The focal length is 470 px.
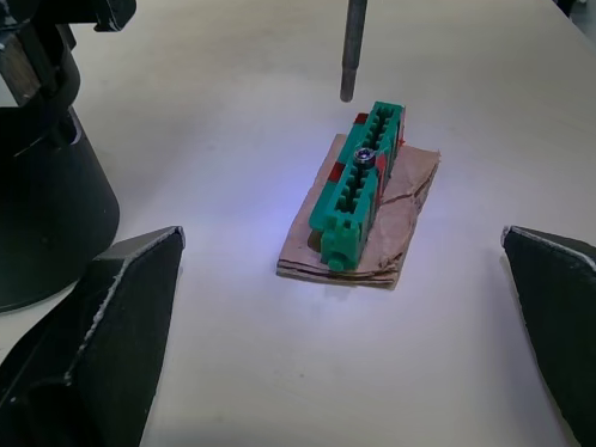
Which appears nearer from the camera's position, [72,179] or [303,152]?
[72,179]

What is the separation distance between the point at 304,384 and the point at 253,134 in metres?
0.080

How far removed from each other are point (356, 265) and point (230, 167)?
0.053 metres

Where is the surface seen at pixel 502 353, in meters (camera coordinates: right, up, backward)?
(0.042, -0.027, -0.096)

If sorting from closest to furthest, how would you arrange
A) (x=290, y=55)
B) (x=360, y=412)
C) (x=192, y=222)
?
(x=360, y=412) → (x=192, y=222) → (x=290, y=55)

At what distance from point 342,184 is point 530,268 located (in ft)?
0.136

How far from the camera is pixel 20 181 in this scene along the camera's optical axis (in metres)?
0.089

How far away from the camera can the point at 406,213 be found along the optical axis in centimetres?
11.6

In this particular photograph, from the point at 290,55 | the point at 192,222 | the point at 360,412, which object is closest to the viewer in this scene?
the point at 360,412

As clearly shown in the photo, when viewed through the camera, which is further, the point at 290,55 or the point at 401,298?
the point at 290,55

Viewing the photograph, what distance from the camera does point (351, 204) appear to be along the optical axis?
0.103 m

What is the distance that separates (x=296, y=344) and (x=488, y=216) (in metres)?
0.060

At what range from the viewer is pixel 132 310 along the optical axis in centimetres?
7.4

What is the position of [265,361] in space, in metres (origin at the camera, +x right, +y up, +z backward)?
(-0.007, -0.029, -0.098)

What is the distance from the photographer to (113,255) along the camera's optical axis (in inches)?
3.05

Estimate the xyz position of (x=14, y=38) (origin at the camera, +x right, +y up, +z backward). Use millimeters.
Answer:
(-40, 26, -66)

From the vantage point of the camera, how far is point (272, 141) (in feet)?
0.470

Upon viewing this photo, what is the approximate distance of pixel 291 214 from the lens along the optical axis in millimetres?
122

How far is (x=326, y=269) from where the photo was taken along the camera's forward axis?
105 mm

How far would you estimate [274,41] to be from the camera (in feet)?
0.611

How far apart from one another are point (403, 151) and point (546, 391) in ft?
0.230

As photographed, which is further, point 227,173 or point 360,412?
point 227,173
